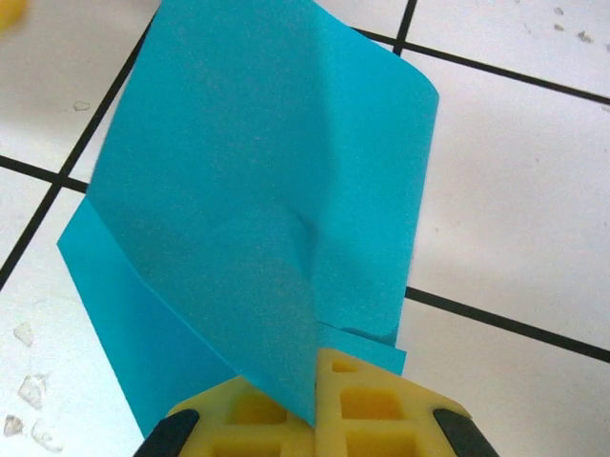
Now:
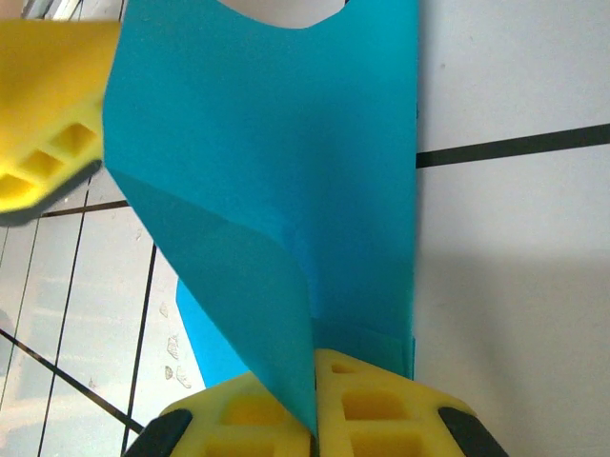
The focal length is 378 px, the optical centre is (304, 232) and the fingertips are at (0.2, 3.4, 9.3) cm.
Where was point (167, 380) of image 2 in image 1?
[7, 437]
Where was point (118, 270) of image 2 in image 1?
out of view
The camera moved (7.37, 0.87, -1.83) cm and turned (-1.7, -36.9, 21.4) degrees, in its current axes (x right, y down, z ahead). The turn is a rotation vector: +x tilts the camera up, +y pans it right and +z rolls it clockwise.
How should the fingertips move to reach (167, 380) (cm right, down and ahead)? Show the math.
Match in image 1: (7, 437)
Lens distortion: small
With the camera's turn undone = (7, 437) rotated by (1.7, 36.9, -21.4) degrees = (364, 426)
Parallax in x = 364 − 167 = 197 px
Pixels from centre = 364 − 304 = 60 px
Depth = (focal length × move right − pixels from centre × move ahead) ÷ parallax = (378 × 7.37 − 60 × (-1.83)) ÷ 197 = (2785.86 − (-109.8)) ÷ 197 = 2895.66 ÷ 197 = 14.7 cm
Right of the camera = (x − centre x) × depth ÷ focal length = (167 − 304) × 14.7 ÷ 378 = -5.3 cm
Down from the camera = (y − centre y) × depth ÷ focal length = (380 − 232) × 14.7 ÷ 378 = 5.8 cm
From the fingertips = (right, down, depth) − fingertips = (-5.3, 5.8, 14.7) − (0.2, 3.4, 9.3) = (-5.5, 2.4, 5.4) cm
Between the fingers? no
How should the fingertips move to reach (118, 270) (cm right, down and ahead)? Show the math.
Match in image 1: out of view, so can't triangulate
Depth by eye ≈ 19.3 cm
Right of the camera = (x − centre x) × depth ÷ focal length = (118 − 304) × 19.3 ÷ 378 = -9.5 cm
Down from the camera = (y − centre y) × depth ÷ focal length = (270 − 232) × 19.3 ÷ 378 = 1.9 cm
From the fingertips = (right, down, depth) − fingertips = (-9.5, 1.9, 19.3) − (0.2, 3.4, 9.3) = (-9.7, -1.5, 10.0) cm
Between the fingers? no
